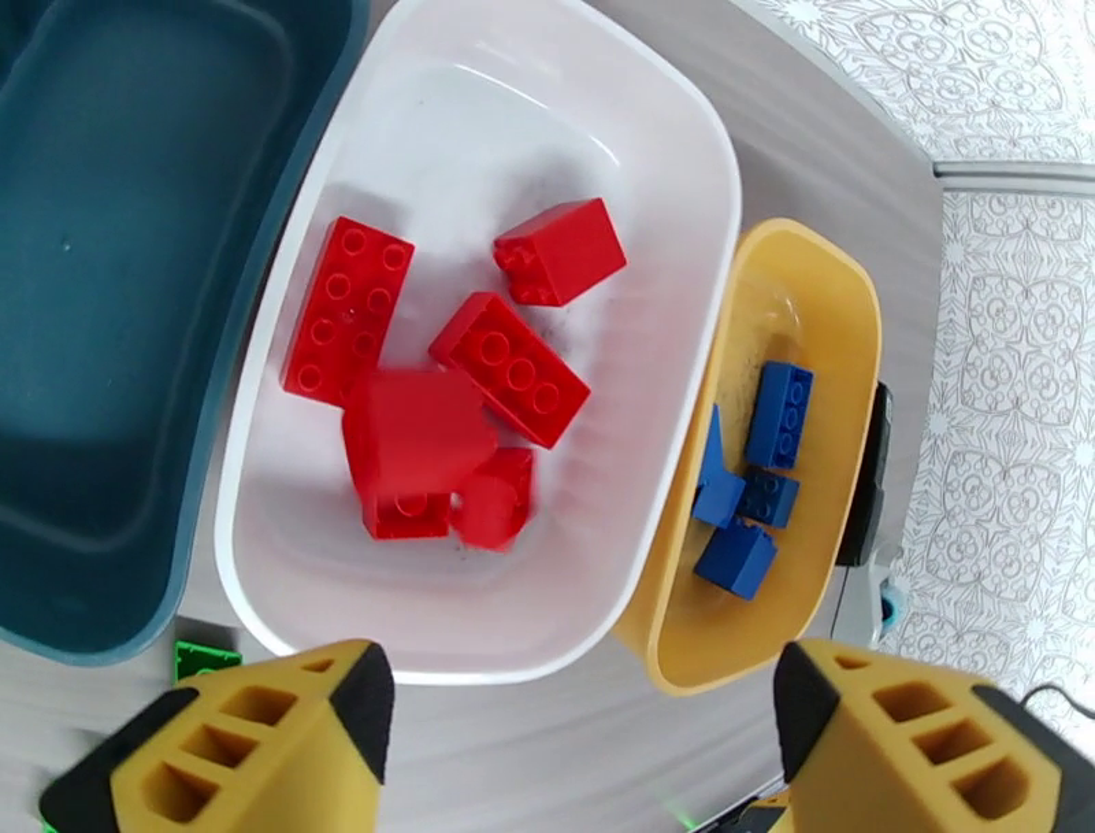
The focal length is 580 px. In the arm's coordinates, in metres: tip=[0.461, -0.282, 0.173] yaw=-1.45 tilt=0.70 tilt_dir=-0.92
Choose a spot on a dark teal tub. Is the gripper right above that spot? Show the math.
Dark teal tub: pixel (162, 122)
Spot straight below the gripper: (337, 481)
Offset right in the picture ~ -0.074 m
Offset up in the picture ~ 0.140 m
Picture right, in the arm's axes = (cos(yaw), sin(yaw)) = (cos(-1.45), sin(-1.45)) = (0.121, -0.993)
Picture up, in the arm's axes = (-sin(yaw), cos(yaw)) = (0.993, 0.121)
Move = offset right * picture right + offset up * picture up = -0.074 * (0.121, -0.993) + 0.140 * (0.993, 0.121) = (0.130, 0.090) m
Goal = tip + move = (0.461, -0.282) + (0.130, 0.090) = (0.591, -0.192) m
Length of the move = sqrt(0.130**2 + 0.090**2) = 0.158 m
Lined up (within 0.02 m)? 0.158 >= 0.02, so no
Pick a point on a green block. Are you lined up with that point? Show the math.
Green block: pixel (196, 661)
Spot straight below the gripper: (337, 481)
Offset right in the picture ~ -0.076 m
Offset up in the picture ~ -0.071 m
Picture right, in the arm's axes = (cos(yaw), sin(yaw)) = (cos(-1.45), sin(-1.45)) = (0.121, -0.993)
Picture up, in the arm's axes = (-sin(yaw), cos(yaw)) = (0.993, 0.121)
Move = offset right * picture right + offset up * picture up = -0.076 * (0.121, -0.993) + (-0.071) * (0.993, 0.121) = (-0.080, 0.067) m
Goal = tip + move = (0.461, -0.282) + (-0.080, 0.067) = (0.381, -0.215) m
Length of the move = sqrt((-0.080)**2 + 0.067**2) = 0.104 m
Lined up (within 0.02 m)? 0.104 >= 0.02, so no
